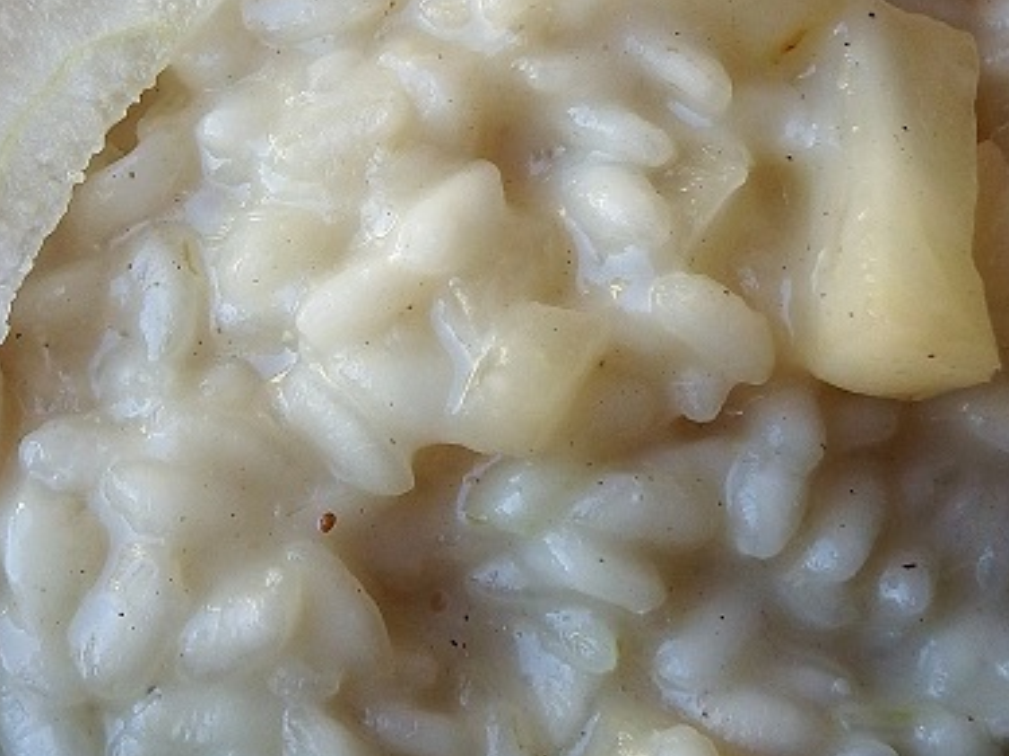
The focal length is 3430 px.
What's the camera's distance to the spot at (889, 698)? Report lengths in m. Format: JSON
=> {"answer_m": 0.199}
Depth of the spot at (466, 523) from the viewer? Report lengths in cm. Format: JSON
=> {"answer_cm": 19.7}
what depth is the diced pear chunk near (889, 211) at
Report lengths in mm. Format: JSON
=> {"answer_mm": 191}
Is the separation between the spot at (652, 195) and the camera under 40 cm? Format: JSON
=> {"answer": true}
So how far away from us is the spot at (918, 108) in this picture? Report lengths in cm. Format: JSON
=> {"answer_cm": 19.6}
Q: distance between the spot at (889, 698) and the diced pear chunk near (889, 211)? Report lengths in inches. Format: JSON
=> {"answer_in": 1.2}
